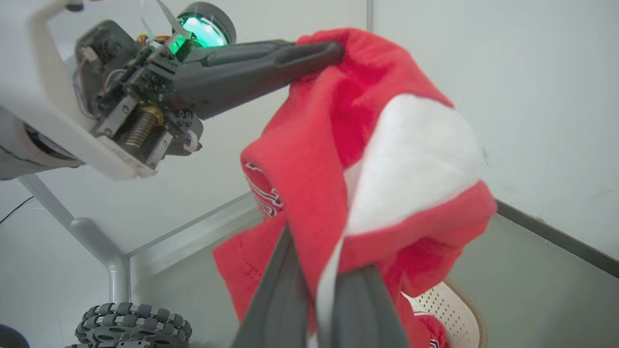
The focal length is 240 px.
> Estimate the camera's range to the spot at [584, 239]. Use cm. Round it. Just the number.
56
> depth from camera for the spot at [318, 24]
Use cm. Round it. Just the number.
67
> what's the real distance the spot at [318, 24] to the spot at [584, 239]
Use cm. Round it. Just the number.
88
